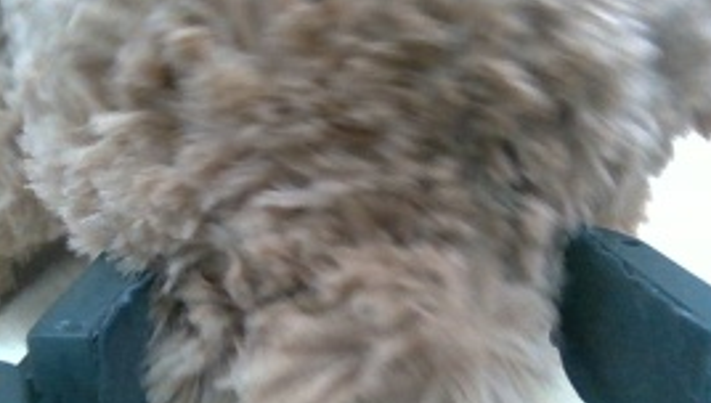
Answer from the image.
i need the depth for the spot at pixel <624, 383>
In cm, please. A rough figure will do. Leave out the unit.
8
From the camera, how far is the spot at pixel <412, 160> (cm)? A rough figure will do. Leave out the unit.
8
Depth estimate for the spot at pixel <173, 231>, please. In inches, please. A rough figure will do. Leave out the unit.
3
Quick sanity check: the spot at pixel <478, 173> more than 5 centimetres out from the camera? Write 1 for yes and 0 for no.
1
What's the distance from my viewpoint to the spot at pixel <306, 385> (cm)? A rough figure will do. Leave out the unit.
7
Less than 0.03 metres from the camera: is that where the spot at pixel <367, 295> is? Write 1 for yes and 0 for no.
0
